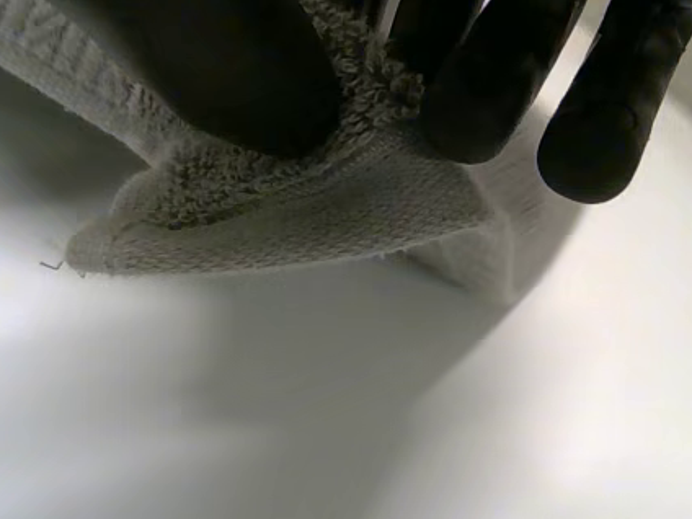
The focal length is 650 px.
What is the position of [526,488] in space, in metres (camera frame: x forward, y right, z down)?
(0.239, 0.066, 0.084)

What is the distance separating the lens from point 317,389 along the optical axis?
224mm

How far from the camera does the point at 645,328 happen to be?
331 millimetres

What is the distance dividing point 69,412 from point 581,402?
0.659 ft

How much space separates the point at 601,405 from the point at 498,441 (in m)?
0.065

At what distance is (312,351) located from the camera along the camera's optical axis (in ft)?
0.761

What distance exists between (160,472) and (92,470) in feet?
0.059

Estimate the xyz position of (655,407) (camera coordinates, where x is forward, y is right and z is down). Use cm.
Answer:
(29.6, 14.4, 6.9)

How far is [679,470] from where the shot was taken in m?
0.276

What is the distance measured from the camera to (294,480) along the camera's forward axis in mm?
204

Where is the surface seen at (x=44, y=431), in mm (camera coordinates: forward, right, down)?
(185, -82, 47)

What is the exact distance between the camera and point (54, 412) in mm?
189

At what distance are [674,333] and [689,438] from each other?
68 millimetres

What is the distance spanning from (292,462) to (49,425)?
71 millimetres

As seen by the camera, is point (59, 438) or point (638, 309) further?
point (638, 309)

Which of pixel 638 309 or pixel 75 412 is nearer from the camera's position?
pixel 75 412

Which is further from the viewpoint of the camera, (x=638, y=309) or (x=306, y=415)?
(x=638, y=309)

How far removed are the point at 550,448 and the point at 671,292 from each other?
166mm

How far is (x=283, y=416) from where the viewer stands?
214 mm

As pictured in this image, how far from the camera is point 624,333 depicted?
320 mm

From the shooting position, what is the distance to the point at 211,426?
203 mm
